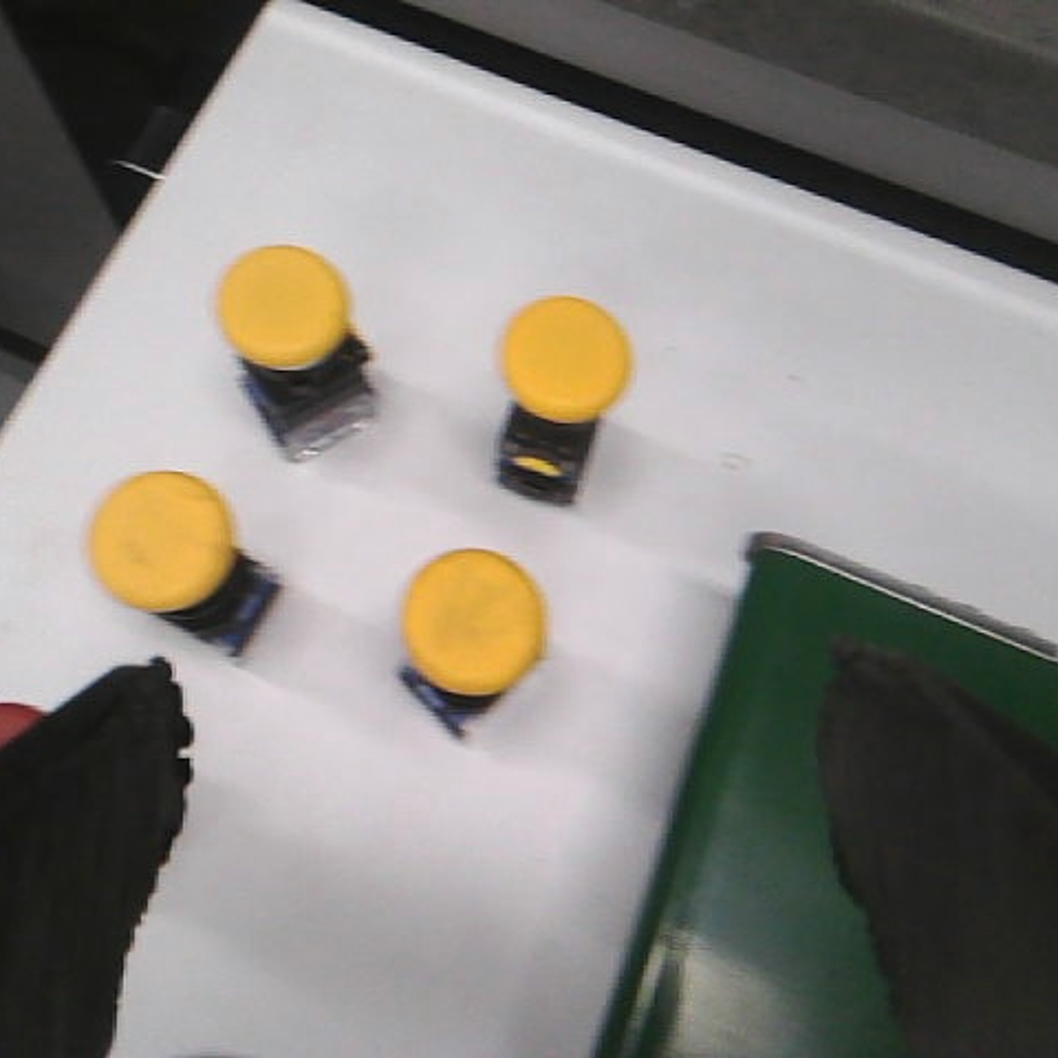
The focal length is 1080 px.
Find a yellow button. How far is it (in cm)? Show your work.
Position in the image: (472, 611)
Edges: (474, 549), (474, 695)
Apparent span = 695 - 549 = 146 px
Actual span ~ 3.7 cm
Distance from the camera = focal length * actual span / apparent span = 1080 * 3.7 / 146 = 27.4 cm
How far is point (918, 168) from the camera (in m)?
0.394
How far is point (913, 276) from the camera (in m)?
0.403
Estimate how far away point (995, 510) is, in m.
0.371
